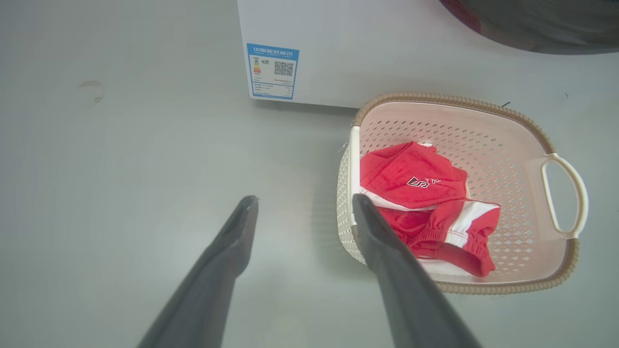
Less than 40 centimeters from the camera: is that where pixel (504, 34) is?
Options: Yes | No
Yes
Less than 20 centimeters from the camera: is that where pixel (220, 69) is?
Options: Yes | No
No
Less than 20 centimeters from the camera: is that where pixel (463, 110) is?
Options: Yes | No
No
Less than 23 centimeters from the camera: is that where pixel (500, 187) is?
Options: No | Yes
No
Less than 72 centimeters from the camera: is that where pixel (161, 41) is?
Options: Yes | No
Yes
Less than 88 centimeters from the camera: is that where pixel (168, 51) is?
Options: No | Yes
Yes
What is the direct line distance between pixel (168, 51) and pixel (161, 41)?
Options: 1.9 centimeters | 5.2 centimeters | 3.1 centimeters
3.1 centimeters
Taking 20 centimeters as the threshold, is pixel (131, 222) beyond it from the camera?
Options: Yes | No
Yes
